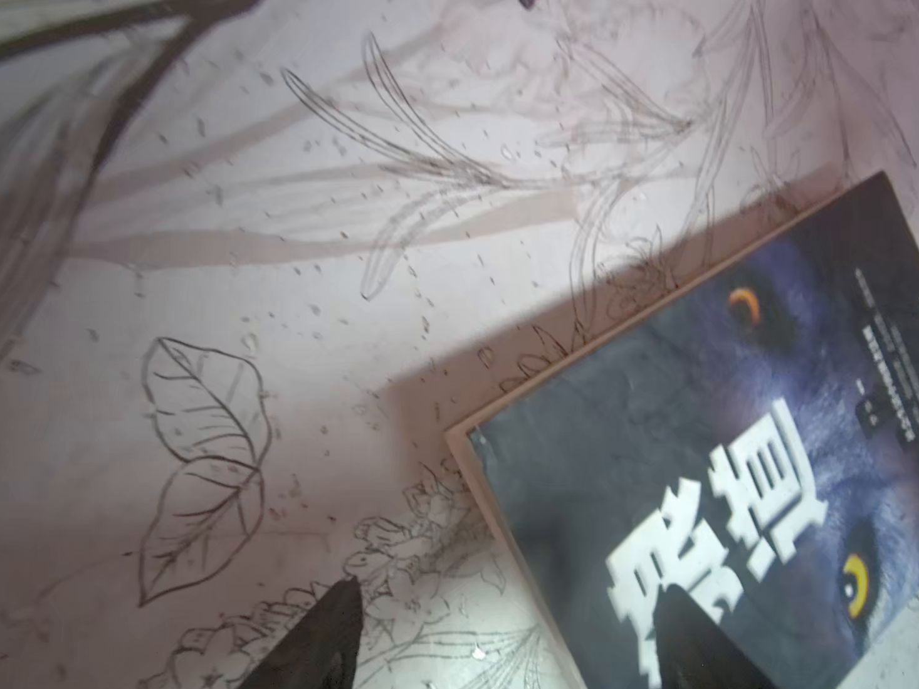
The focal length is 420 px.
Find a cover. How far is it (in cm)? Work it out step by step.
Position in the image: (762, 456)
Endpoints: (671, 300), (851, 667)
Span in the image = sqrt((851 - 671)**2 + (667 - 300)**2) = 409 px
Physical span ~ 14.4 cm
Distance from the camera = focal length * physical span / span in the image = 420 * 14.4 / 409 = 14.8 cm
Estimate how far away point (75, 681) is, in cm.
10.6
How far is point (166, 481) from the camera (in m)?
0.116
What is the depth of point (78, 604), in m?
0.108
